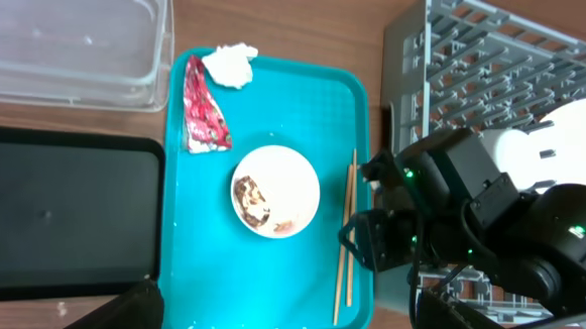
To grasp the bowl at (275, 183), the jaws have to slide left.
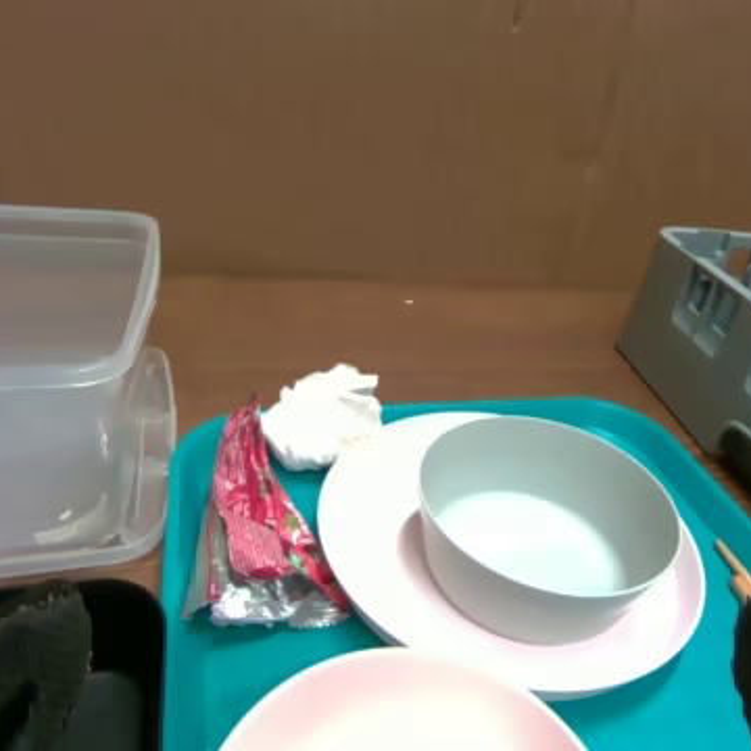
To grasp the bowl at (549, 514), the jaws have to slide right.
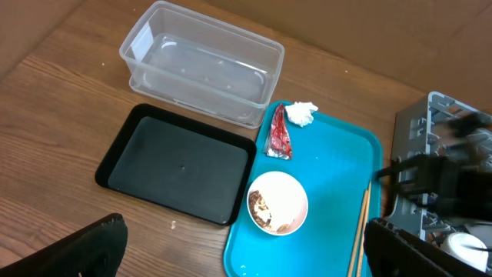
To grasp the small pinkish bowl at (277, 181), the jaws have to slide right.
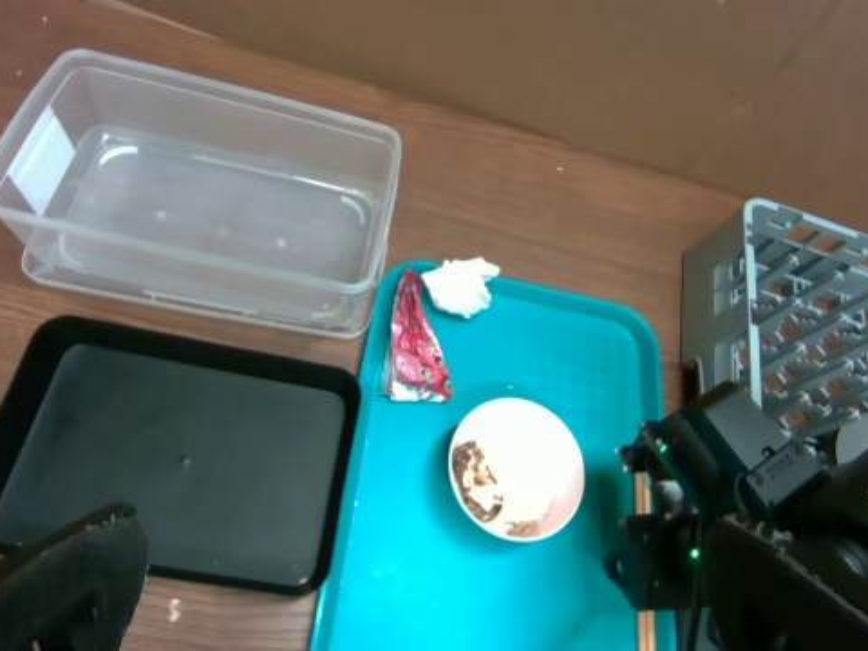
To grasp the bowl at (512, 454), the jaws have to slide right.
